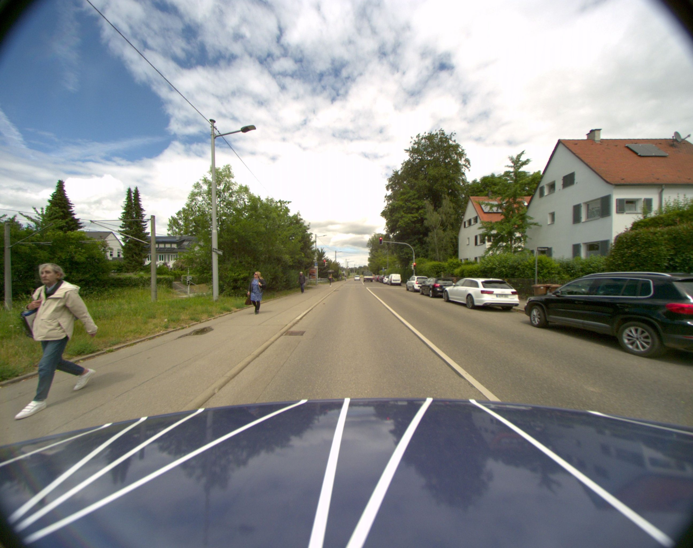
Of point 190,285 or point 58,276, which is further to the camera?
point 190,285

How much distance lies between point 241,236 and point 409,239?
104 feet

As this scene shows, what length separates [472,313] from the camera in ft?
35.5

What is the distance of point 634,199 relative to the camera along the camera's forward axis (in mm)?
15145

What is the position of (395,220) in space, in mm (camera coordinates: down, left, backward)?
(-9126, -7641, -39257)

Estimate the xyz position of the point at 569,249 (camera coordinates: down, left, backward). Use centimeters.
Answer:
(-206, -1659, -1824)

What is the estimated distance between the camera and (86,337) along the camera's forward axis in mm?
3091

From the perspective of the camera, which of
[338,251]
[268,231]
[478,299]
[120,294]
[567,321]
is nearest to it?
[567,321]

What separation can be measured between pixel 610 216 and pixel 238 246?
76.2ft

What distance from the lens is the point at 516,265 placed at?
581 inches

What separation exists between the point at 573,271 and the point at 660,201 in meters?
8.39

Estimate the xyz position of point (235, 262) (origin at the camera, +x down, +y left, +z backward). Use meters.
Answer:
(-0.83, 6.47, -14.01)

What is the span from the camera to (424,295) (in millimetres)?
19715

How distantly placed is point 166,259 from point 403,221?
53130 mm

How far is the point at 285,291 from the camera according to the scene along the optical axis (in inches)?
836

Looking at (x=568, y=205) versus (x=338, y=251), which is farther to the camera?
(x=338, y=251)

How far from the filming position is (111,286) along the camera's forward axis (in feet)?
91.5

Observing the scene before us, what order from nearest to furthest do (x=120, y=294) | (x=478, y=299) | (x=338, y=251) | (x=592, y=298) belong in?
(x=592, y=298) → (x=478, y=299) → (x=120, y=294) → (x=338, y=251)

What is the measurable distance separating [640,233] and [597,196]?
11.4 m

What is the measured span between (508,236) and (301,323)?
66.5ft

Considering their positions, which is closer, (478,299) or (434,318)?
(434,318)

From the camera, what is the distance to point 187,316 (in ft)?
27.7

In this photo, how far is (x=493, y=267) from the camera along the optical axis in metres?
16.7
